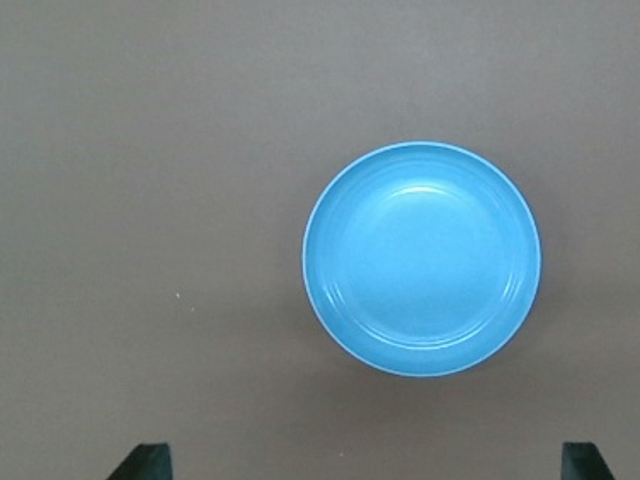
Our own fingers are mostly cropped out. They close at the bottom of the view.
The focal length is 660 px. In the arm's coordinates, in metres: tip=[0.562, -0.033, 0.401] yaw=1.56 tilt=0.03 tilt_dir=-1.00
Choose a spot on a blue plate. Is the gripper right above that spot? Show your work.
Blue plate: at (422, 247)
Spot straight below the gripper: (412, 231)
Offset right in the image ≈ 0.009 m
Offset up in the image ≈ -0.014 m
Image right, in the arm's axes = (cos(yaw), sin(yaw)) = (cos(1.56), sin(1.56)) = (0.011, 1.000)
Image up, in the arm's axes = (-sin(yaw), cos(yaw)) = (-1.000, 0.011)
Move = offset right · image right + offset up · image up = 0.009 · (0.011, 1.000) + (-0.014) · (-1.000, 0.011) = (0.014, 0.009) m
Goal = tip + move = (0.562, -0.033) + (0.014, 0.009) = (0.576, -0.024) m
Distance to move = √(0.014² + 0.009²) = 0.017 m
Lined up (within 0.02 m)? 0.017 < 0.02, so yes
